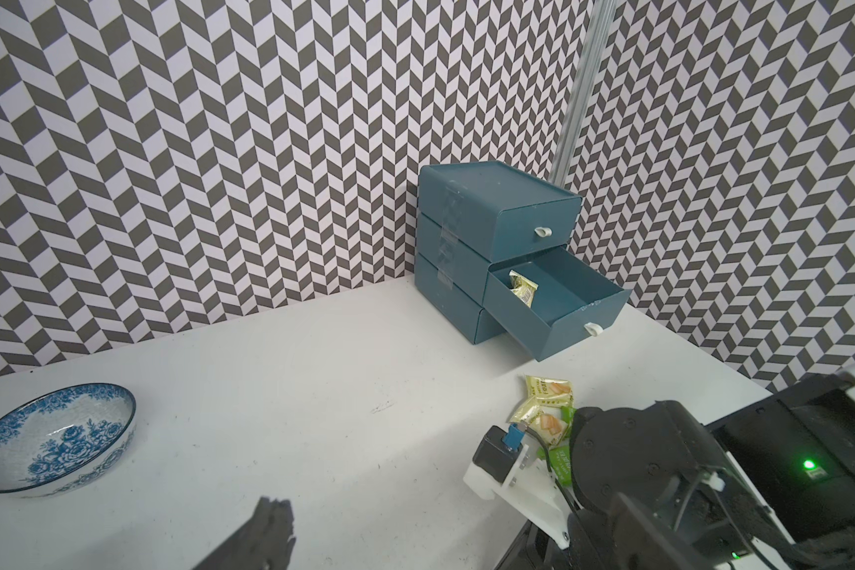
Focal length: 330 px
Operator: lateral offset of the yellow packet at [546, 410] from the gripper fingers, in centimeters? Answer in a sentence.
Robot: Lining my fingers up with the yellow packet at [546, 410] takes a sideways move of 17.0 cm right.
Operator: how far is the top drawer at [513, 215] off the gripper centerline, left or right, in centimeters? Answer in a sentence.
Robot: Laterally, the top drawer at [513, 215] lies away from the gripper tips by 12.1 cm right.
Operator: Along the approach axis, how far is the yellow packet at [546, 410] ahead of the jaws, in centimeters? Answer in a sentence.
Robot: Moving straight along its axis, the tool tip reaches the level of the yellow packet at [546, 410] after 31.0 cm.
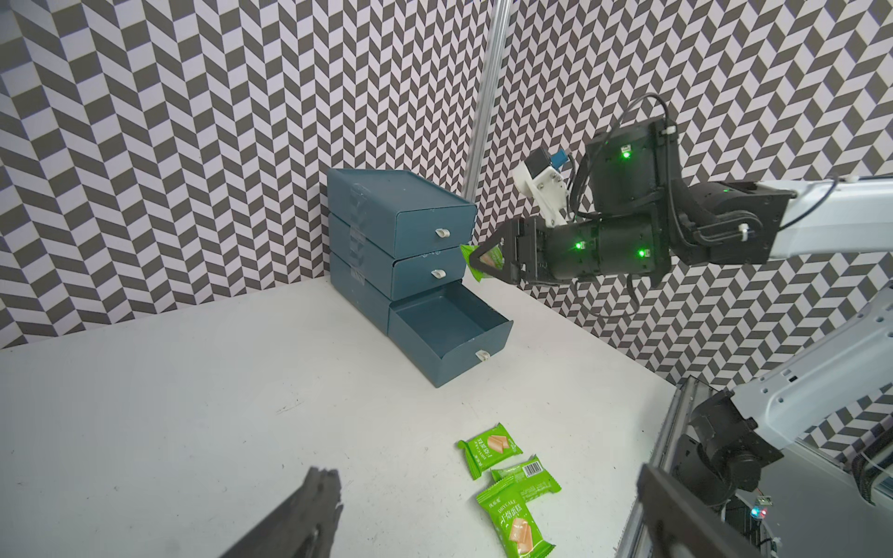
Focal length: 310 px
Operator: lateral offset of the bright green packet at [485, 454] from the gripper fingers, in centimeters? Answer in a sentence.
Robot: Lining my fingers up with the bright green packet at [485, 454] takes a sideways move of 1.9 cm right.
Operator: how far is the green cookie packet at [535, 481] off the gripper centerline, left or right, in centimeters? Answer in a sentence.
Robot: Laterally, the green cookie packet at [535, 481] lies away from the gripper tips by 8.3 cm right.
Operator: Along the approach axis, how far is the bright green packet at [485, 454] ahead of the jaws, in centimeters? Answer in a sentence.
Robot: Moving straight along its axis, the tool tip reaches the level of the bright green packet at [485, 454] after 22.6 cm.
